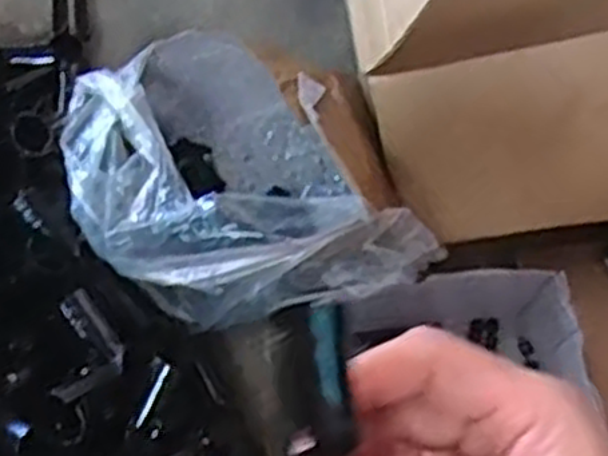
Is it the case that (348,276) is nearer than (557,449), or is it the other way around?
(557,449)

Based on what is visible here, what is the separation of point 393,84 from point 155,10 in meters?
0.296

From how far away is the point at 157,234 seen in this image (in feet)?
1.983

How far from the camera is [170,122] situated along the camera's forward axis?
77.0 cm

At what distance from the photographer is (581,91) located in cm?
64.6

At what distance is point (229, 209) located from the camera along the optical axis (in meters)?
0.596

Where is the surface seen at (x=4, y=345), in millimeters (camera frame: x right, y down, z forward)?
(-209, 82, 647)

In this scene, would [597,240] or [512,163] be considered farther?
[597,240]

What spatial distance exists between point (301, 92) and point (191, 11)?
24.8cm

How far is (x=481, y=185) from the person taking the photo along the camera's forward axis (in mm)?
682

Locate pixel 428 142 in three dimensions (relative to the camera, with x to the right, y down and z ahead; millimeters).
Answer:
(87, -61, 669)

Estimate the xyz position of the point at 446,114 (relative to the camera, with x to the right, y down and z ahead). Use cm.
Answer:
(9.9, -7.9, 65.8)

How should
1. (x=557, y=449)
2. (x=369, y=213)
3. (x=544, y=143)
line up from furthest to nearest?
(x=544, y=143)
(x=369, y=213)
(x=557, y=449)

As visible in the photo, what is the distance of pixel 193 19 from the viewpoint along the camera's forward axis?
846 mm

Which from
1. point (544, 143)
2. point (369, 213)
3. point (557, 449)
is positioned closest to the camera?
point (557, 449)

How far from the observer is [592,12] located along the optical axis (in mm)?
801

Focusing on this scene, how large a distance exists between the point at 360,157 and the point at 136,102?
16.3 cm

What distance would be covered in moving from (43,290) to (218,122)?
202 mm

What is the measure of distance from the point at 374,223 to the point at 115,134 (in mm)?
204

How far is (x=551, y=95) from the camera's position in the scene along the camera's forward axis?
2.121 ft

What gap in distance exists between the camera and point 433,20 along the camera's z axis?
812 mm

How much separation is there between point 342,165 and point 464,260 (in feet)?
0.585

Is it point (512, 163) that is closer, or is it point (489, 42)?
point (512, 163)
